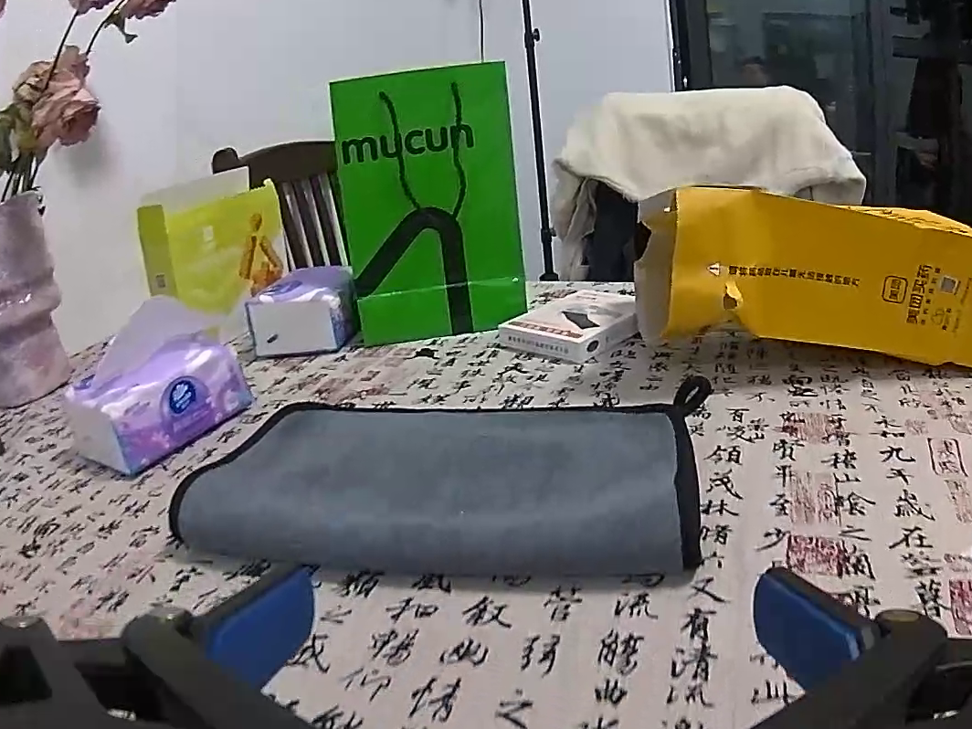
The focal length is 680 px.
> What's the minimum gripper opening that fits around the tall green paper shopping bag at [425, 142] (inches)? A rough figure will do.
About 7 in, judging by the image.
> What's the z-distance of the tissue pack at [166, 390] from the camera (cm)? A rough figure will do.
Looks like 47 cm.
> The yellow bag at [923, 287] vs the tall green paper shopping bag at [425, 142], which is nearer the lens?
Should be the yellow bag.
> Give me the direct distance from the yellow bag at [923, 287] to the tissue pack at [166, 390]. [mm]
Best guess: 591 mm.
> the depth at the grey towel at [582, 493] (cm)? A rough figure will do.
Roughly 34 cm from the viewpoint.
